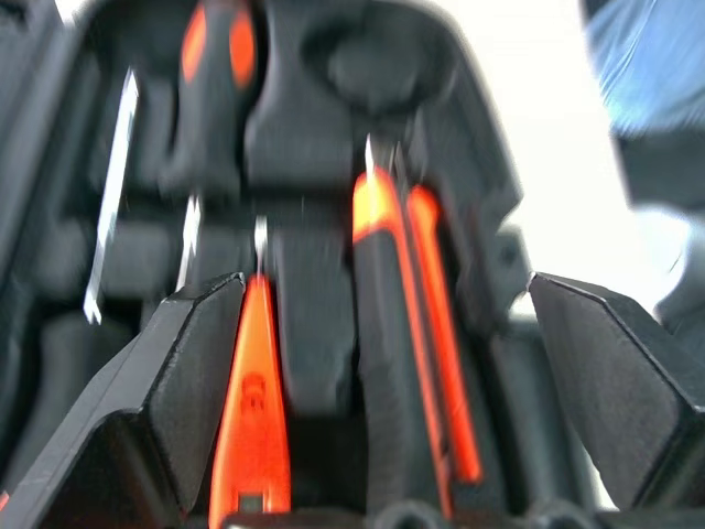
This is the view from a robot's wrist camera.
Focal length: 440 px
- point (218, 281) depth from viewpoint: 9.5 cm.
- point (303, 173) camera range: 14.0 cm.
- more distant of point (143, 280) / point (663, 447): Point (143, 280).
